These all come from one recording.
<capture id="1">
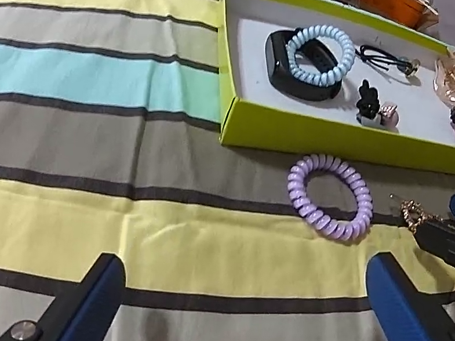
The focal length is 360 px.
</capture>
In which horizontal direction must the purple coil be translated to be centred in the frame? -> Left
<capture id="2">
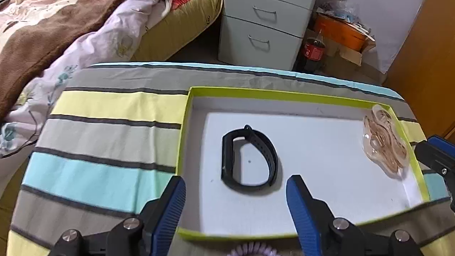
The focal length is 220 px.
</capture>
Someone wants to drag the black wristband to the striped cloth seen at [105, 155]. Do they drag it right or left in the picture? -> Left
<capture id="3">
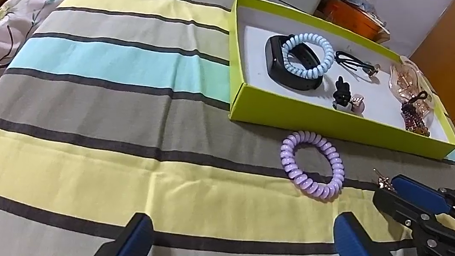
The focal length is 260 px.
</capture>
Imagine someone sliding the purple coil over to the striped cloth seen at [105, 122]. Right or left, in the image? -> Left
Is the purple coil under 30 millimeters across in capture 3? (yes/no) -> No
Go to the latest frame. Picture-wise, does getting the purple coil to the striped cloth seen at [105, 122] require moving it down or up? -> Up
